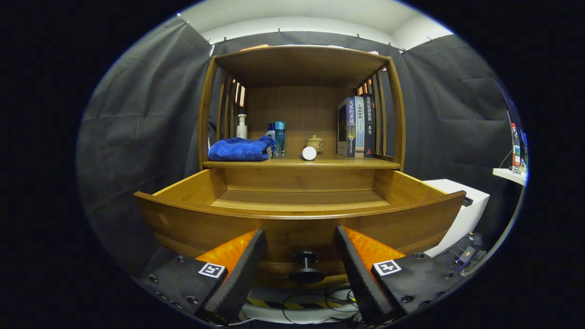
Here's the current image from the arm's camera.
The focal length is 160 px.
- Locate a white pump bottle and estimate the distance from the camera (mm). (Use "null" if it's out of view.)
- (242, 126), 597 millimetres
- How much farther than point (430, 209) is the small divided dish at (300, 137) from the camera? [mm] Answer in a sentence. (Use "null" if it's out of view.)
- null
- At which pixel can you see the folded blue towel, and how far away, in mm? (Use "null" if it's out of view.)
- (240, 149), 392 millimetres
- I'm wondering how far point (256, 192) is from point (348, 223). [mm] Answer in a sentence.
- They're about 392 millimetres apart.
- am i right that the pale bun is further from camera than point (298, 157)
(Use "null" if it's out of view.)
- null
